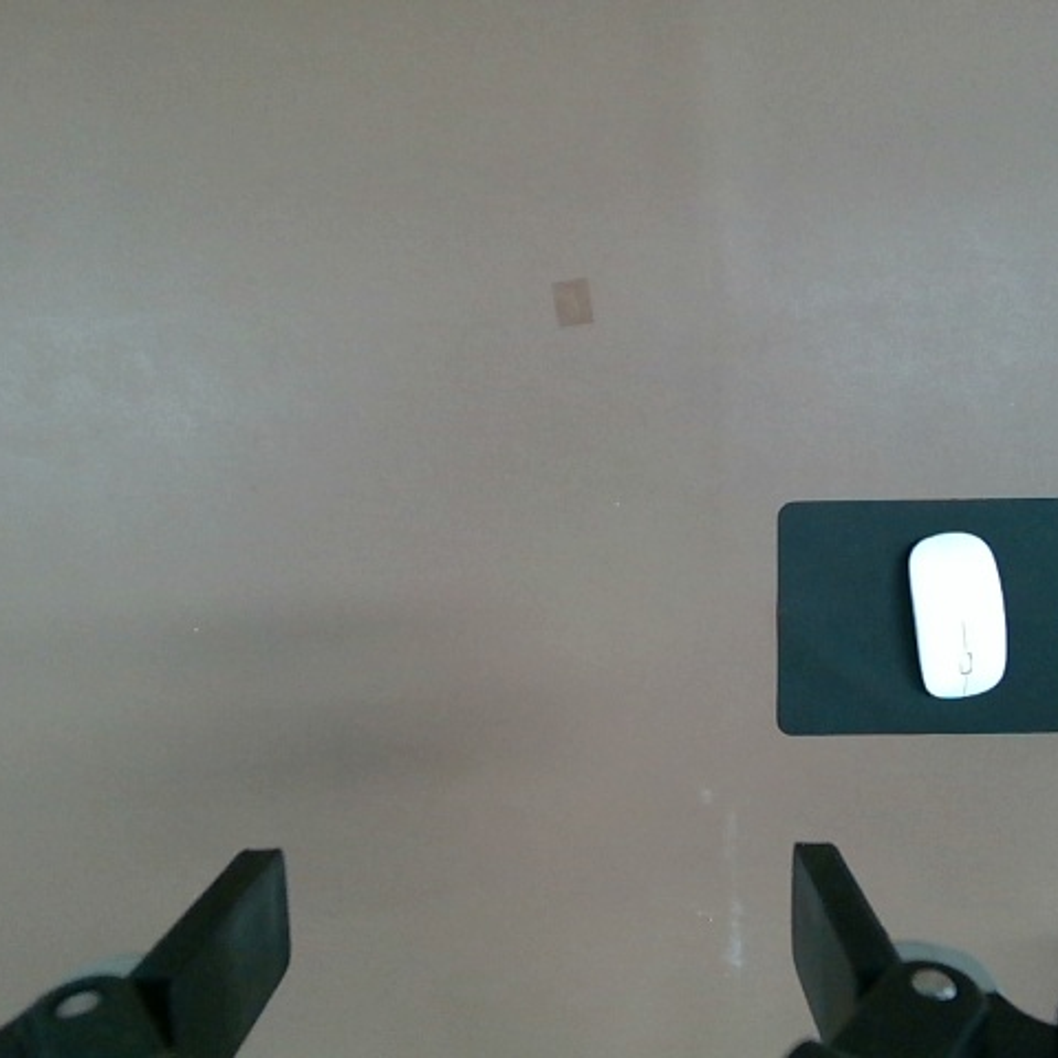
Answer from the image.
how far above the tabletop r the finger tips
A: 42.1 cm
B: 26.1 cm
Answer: A
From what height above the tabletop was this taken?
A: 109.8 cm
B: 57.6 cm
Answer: B
